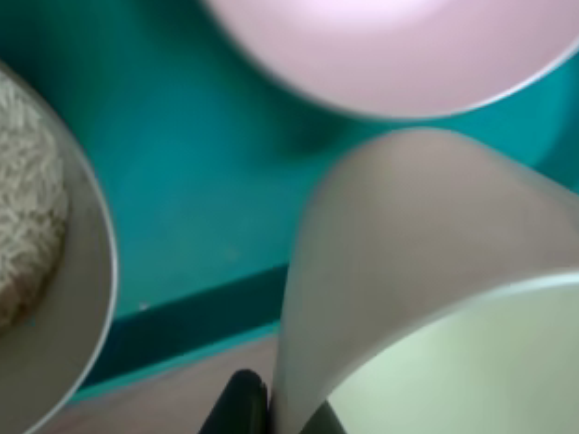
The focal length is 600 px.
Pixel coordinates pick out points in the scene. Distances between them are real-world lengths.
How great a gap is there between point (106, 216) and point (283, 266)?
79 mm

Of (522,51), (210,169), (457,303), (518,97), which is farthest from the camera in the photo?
(518,97)

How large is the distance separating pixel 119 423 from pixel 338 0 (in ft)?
0.530

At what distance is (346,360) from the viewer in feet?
0.244

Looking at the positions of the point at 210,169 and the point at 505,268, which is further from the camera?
the point at 210,169

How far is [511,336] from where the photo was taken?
0.138m

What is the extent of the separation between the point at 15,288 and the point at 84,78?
0.062 m

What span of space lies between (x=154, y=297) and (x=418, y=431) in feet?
0.324

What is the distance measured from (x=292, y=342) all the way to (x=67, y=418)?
0.149 m

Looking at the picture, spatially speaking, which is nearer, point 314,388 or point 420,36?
point 314,388

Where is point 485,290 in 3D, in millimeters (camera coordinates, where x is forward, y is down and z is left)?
(72, 9, -23)

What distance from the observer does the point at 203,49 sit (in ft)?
0.549

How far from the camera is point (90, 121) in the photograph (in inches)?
6.56

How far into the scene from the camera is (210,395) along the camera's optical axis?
0.224m

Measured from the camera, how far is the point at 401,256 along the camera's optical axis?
0.090m

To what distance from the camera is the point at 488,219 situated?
0.303 ft

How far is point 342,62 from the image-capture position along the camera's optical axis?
155 millimetres

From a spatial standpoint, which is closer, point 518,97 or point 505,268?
point 505,268

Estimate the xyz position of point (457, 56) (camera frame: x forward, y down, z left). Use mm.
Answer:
(162, -43, -45)

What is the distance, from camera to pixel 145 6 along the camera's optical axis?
158 millimetres

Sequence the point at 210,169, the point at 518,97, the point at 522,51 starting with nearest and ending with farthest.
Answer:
the point at 522,51 < the point at 210,169 < the point at 518,97

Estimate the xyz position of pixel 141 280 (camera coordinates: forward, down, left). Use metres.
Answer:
(0.194, 0.020, 0.048)
